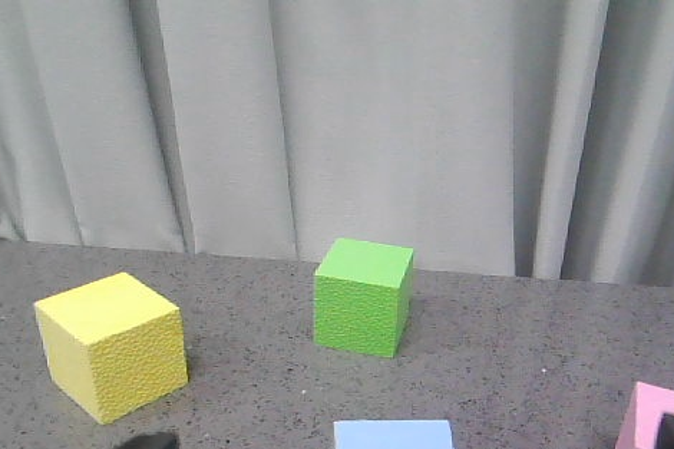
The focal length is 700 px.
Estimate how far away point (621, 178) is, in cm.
60.6
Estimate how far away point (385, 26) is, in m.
0.53
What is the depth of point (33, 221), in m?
0.61
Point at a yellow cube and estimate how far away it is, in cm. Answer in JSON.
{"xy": [112, 333], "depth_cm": 40.8}
